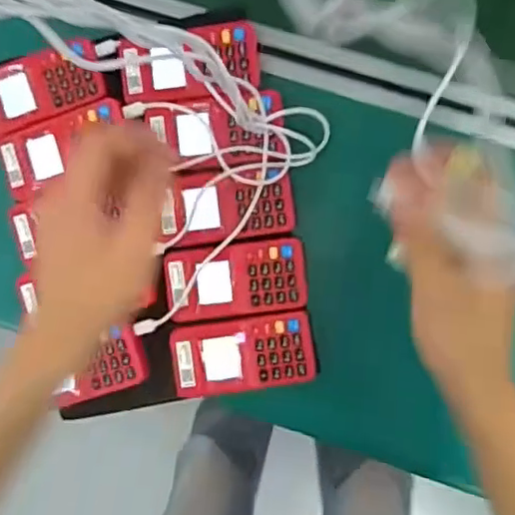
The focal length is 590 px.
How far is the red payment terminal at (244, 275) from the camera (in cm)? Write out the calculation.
Edges: (165, 289), (306, 271)
Actual size ≈ 12.7 cm
Size in the image = √((306 − 165)² + (289 − 271)²) = 142 px
Distance = focal length × actual size / size in the image = 590 × 12.7 / 142 = 52.8 cm
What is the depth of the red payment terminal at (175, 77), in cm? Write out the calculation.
Edges: (120, 73), (259, 55)
Actual size ≈ 12.5 cm
Size in the image = √((259 − 120)² + (73 − 55)²) = 140 px
Distance = focal length × actual size / size in the image = 590 × 12.5 / 140 = 52.7 cm
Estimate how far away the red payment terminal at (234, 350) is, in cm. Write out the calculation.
Edges: (171, 365), (314, 346)
Actual size ≈ 12.7 cm
Size in the image = √((314 − 171)² + (365 − 346)²) = 144 px
Distance = focal length × actual size / size in the image = 590 × 12.7 / 144 = 52.0 cm
